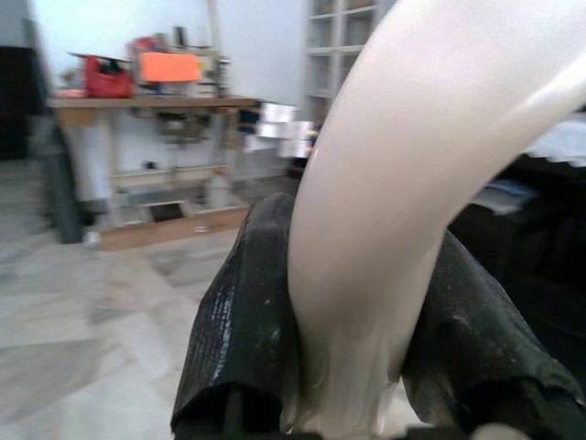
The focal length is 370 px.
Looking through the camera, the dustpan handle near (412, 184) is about 0.06 m away.
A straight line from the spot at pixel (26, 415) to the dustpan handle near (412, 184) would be 1.22 m long.
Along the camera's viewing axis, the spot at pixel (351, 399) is 0.07 m out.
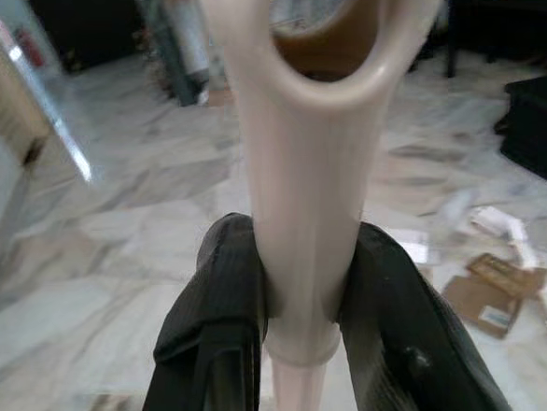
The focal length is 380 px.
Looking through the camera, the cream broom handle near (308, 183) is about 0.06 m away.
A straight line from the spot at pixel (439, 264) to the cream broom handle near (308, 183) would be 1.07 m long.
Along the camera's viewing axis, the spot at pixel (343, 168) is 0.06 m out.
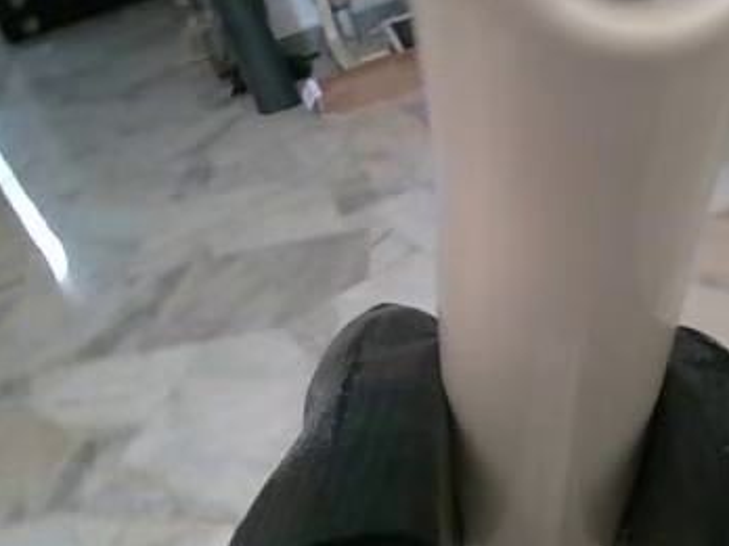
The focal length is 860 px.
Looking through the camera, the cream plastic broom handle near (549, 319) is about 0.07 m away.
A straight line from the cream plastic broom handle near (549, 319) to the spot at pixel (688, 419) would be 0.02 m long.
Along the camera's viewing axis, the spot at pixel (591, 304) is 0.06 m out.
